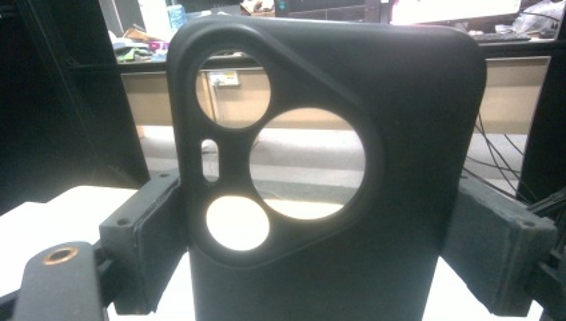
Can you estimate how far the black phone case at [327, 166] is from the spot at [210, 87] (metres)? Format: JSON

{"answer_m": 0.91}

Which is closer to the camera if you compare the spot at [150, 165] and the spot at [523, 220]? Format: JSON

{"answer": "spot at [523, 220]"}

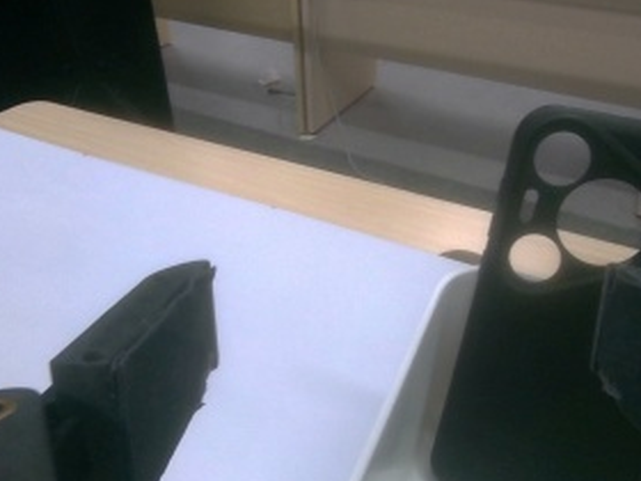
Can you estimate how far the spot at [607, 232] is from the case at [564, 358] (metres)? Format: JSON

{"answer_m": 1.52}

Which is closer to the camera if you compare the case at [564, 358] and the spot at [607, 232]? Format: JSON

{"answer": "case at [564, 358]"}

